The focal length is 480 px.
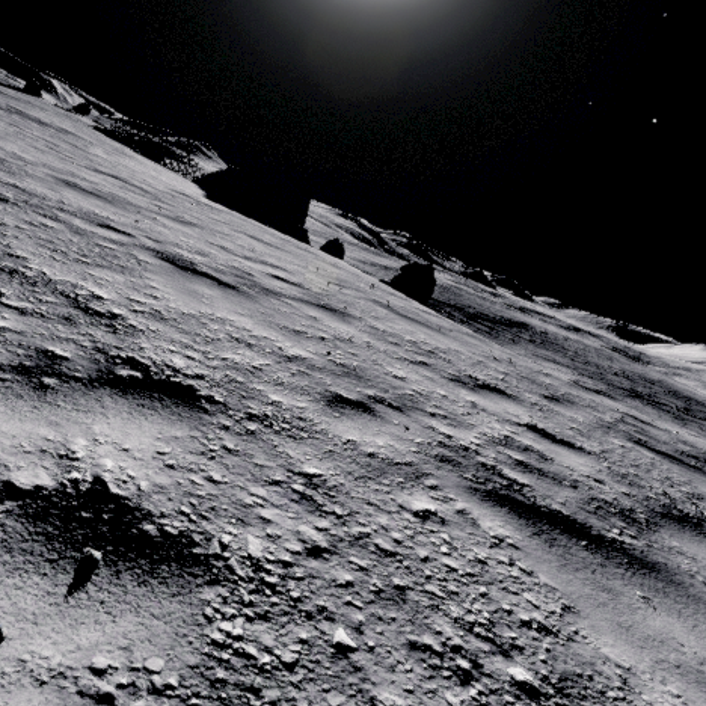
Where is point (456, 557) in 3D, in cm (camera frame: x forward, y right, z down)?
(205, 43, 87)

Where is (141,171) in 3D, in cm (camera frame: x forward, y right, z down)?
(1730, -780, -663)

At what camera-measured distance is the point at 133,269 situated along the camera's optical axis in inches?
169

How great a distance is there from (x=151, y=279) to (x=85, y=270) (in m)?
0.61

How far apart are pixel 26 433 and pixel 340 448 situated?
1465mm

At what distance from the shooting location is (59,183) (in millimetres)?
7289

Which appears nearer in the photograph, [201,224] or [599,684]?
[599,684]

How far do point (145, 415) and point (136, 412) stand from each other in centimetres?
4

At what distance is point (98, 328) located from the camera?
2754mm

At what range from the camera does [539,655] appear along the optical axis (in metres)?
1.70

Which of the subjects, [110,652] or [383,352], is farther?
[383,352]

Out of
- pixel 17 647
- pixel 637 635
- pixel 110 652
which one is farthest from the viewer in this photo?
pixel 637 635

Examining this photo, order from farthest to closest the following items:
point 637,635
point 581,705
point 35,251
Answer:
point 35,251
point 637,635
point 581,705

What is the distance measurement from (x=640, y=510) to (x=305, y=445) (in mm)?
2663

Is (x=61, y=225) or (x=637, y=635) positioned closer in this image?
(x=637, y=635)

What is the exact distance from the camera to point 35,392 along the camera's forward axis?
1.88 metres

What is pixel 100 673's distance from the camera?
1.00m

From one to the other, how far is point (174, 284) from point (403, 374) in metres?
2.28

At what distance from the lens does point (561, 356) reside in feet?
200

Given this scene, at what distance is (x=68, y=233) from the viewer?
4.59 m

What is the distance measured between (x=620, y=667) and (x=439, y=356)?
4.46 metres

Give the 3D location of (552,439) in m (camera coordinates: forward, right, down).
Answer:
(4.55, 1.79, 0.80)

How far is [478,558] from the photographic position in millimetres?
2116
